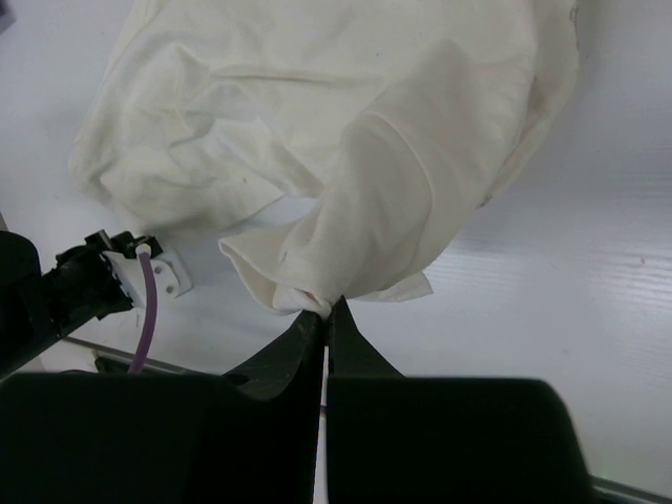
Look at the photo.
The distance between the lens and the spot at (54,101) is 0.49 metres.
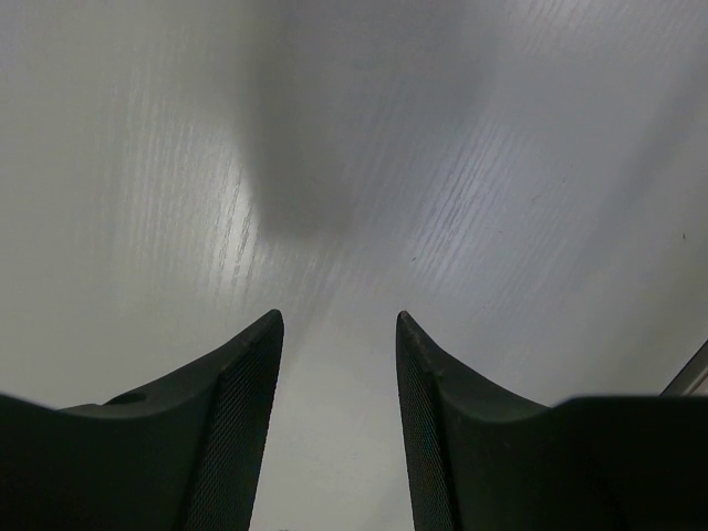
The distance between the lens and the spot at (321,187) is 0.17 metres.
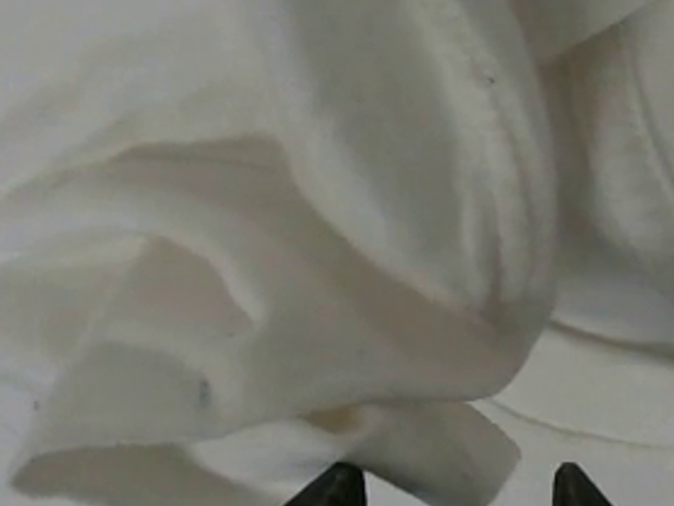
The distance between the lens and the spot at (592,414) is 0.18 metres.
